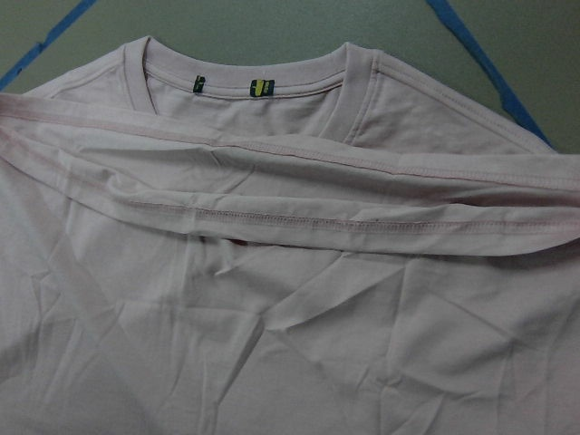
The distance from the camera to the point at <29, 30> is 35.9cm.
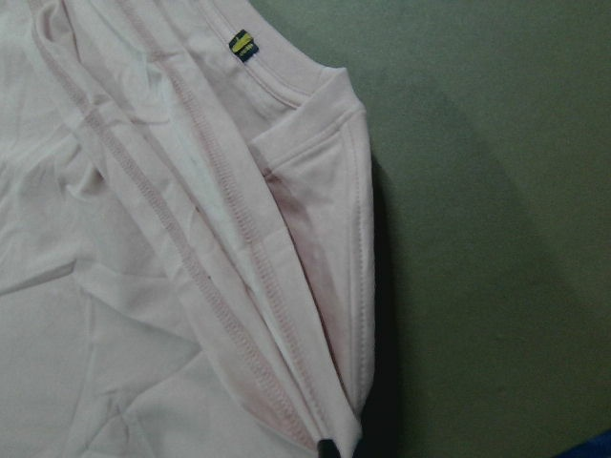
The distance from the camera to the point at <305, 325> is 18.9cm.
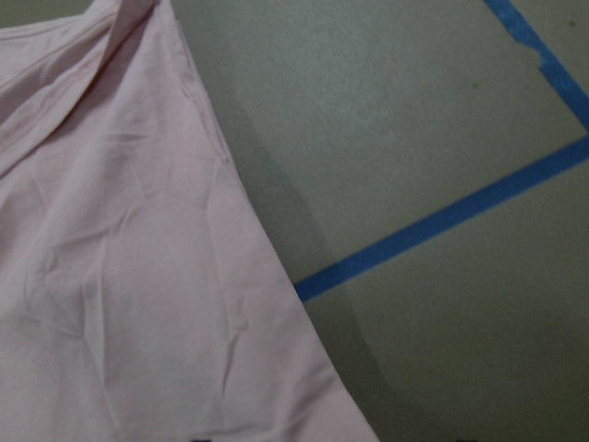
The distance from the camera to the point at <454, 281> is 19.0cm.
